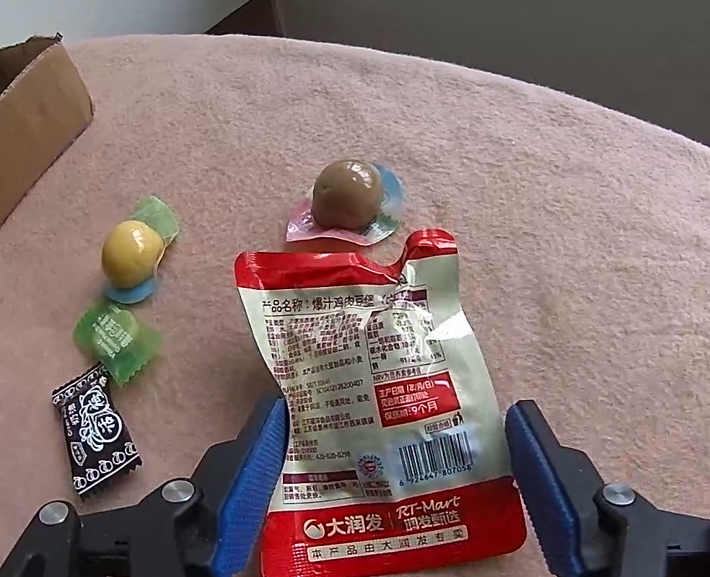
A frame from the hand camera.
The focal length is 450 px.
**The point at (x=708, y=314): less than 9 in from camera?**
yes

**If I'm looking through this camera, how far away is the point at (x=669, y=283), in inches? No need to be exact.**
5 in or so.

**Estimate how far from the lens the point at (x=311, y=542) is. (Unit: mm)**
The point at (x=311, y=542) sits about 106 mm away.

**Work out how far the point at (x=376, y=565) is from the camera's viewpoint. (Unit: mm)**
104 mm from the camera.

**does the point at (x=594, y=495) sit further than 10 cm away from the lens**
no

